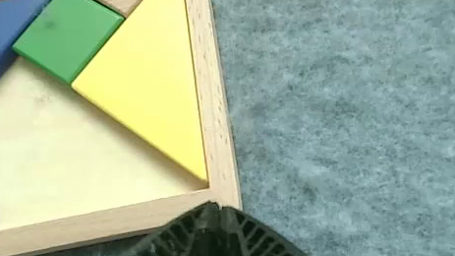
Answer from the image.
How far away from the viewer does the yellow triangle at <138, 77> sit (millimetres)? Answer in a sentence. The distance between the lens and the yellow triangle at <138, 77> is 168 mm.
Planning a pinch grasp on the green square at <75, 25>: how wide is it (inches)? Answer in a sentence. The breadth of the green square at <75, 25> is about 1.3 in.
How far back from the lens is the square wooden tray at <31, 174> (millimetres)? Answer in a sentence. The square wooden tray at <31, 174> appears at a camera distance of 169 mm.
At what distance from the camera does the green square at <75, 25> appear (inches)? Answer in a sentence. Seen from the camera, the green square at <75, 25> lies at a depth of 7.1 in.
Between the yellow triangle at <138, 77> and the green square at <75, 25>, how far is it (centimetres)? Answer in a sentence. The vector from the green square at <75, 25> to the yellow triangle at <138, 77> has a length of 3.8 cm.
